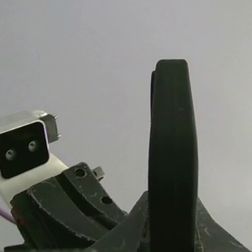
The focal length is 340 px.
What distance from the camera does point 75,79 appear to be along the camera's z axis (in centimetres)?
82.4

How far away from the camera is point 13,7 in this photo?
804 mm

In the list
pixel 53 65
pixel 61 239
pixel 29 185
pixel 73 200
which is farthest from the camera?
pixel 53 65

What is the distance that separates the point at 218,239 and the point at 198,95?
78.4 centimetres

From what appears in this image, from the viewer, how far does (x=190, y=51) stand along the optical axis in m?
0.833

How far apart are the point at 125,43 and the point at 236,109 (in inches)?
12.79

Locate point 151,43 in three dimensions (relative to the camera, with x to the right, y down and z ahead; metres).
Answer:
(0.063, -0.199, 0.826)

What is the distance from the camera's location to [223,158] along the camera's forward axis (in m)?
0.867

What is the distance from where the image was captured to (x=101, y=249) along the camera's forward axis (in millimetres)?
82

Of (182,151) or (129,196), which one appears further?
(129,196)

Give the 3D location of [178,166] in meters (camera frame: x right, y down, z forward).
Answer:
(0.013, 0.010, 0.078)

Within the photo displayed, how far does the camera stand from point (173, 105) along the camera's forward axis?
0.297ft

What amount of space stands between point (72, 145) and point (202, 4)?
467mm

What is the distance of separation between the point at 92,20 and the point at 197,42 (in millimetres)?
256

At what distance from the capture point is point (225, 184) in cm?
87.6

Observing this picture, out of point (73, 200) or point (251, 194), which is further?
point (251, 194)

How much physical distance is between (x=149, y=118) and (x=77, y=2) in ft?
1.026

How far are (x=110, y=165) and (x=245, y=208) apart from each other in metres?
0.397

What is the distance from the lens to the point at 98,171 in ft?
0.958

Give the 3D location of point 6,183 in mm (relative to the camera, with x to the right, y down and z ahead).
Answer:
(-92, 45, 273)

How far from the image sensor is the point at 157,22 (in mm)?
822

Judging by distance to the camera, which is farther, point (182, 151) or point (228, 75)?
point (228, 75)

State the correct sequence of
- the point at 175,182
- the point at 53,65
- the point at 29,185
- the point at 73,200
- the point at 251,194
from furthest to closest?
the point at 251,194
the point at 53,65
the point at 29,185
the point at 73,200
the point at 175,182
